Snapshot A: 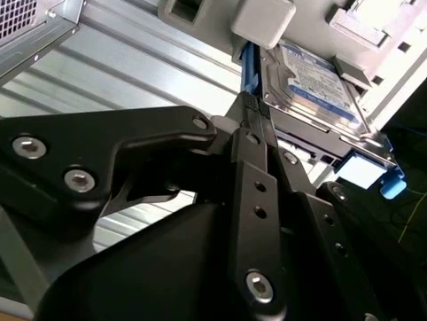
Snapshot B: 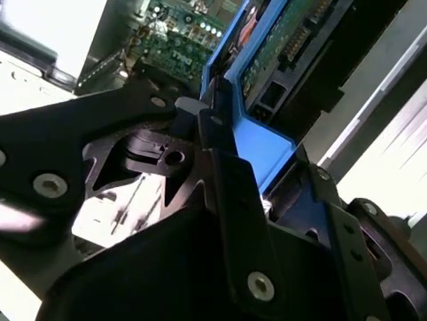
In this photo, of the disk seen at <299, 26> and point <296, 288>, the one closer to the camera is point <296, 288>.
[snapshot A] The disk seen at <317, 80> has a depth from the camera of 27.2 cm.
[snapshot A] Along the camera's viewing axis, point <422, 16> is 30.8 cm out.
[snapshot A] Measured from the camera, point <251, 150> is 12.0 cm away.
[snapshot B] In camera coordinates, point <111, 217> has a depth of 58.9 cm.
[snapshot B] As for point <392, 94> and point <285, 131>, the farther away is point <392, 94>.
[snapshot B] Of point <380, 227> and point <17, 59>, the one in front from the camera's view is point <380, 227>.
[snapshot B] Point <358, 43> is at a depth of 12.3 cm.
